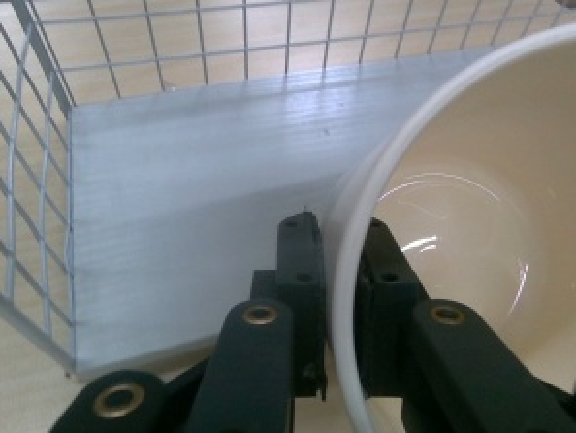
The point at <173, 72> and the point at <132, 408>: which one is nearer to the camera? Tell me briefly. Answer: That's the point at <132, 408>.
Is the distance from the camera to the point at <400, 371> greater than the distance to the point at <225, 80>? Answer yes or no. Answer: No
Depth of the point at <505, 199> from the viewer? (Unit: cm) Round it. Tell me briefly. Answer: Around 15 cm.
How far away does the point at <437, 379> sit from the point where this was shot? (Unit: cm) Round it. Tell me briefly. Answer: I'd say 6 cm.
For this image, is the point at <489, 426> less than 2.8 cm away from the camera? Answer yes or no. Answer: No
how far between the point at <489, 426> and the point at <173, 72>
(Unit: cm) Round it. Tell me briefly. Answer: approx 28 cm
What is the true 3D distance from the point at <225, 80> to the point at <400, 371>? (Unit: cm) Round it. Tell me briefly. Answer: I'd say 24 cm.
